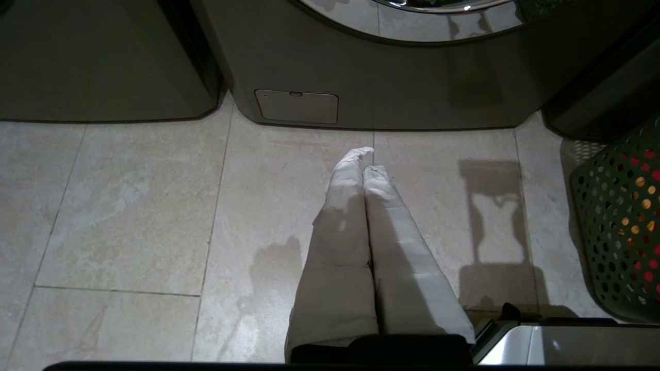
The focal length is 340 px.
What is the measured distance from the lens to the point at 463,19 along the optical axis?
1.494 ft

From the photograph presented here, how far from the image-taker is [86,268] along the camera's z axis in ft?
2.273

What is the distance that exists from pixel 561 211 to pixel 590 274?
0.140 meters

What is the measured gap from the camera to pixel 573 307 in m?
0.673

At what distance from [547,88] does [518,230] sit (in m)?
0.295

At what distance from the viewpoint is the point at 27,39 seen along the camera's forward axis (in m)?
0.533

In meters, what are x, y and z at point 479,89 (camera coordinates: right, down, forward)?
(0.284, -0.189, 0.631)

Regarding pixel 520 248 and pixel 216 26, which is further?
pixel 520 248

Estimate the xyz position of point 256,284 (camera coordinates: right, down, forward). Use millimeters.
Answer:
(-151, 195, 684)

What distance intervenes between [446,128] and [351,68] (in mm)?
315

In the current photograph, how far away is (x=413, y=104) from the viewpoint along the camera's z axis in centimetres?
67.9

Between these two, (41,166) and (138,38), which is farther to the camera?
(41,166)

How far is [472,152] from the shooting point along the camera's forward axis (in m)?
0.784

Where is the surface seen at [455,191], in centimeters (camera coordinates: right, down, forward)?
(28.2, 0.5, 75.3)

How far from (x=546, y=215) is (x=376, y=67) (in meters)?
0.506

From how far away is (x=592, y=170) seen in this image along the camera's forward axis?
0.672 meters

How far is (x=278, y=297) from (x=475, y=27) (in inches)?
22.92

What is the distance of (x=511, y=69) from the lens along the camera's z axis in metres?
0.578

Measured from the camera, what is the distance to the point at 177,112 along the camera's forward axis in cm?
74.8

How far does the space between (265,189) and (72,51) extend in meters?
0.419
